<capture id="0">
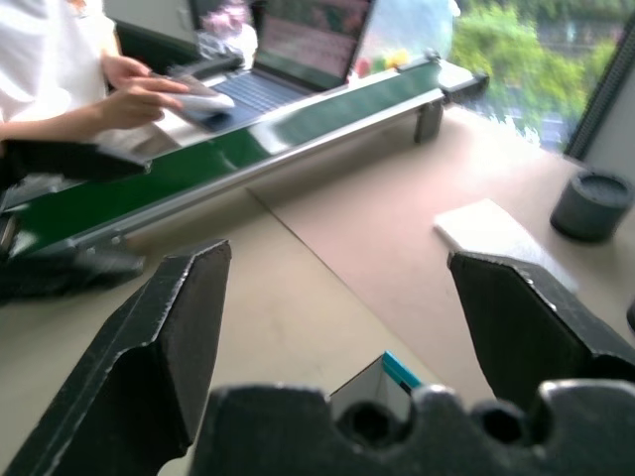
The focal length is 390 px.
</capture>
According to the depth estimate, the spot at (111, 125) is 0.556 metres from the camera.
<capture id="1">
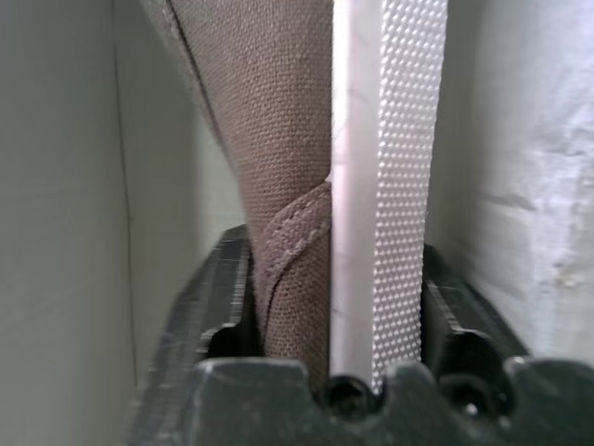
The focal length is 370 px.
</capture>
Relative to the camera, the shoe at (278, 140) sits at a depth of 0.064 metres.
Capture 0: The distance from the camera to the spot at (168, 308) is 0.064 metres.
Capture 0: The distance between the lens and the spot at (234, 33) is 0.974 metres.
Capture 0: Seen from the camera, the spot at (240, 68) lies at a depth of 0.881 metres.
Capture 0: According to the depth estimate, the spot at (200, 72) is 0.828 metres from the camera.
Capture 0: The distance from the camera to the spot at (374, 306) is 0.359 metres.
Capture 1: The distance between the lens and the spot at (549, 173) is 0.063 metres.
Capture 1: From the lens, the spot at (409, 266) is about 0.064 metres away.
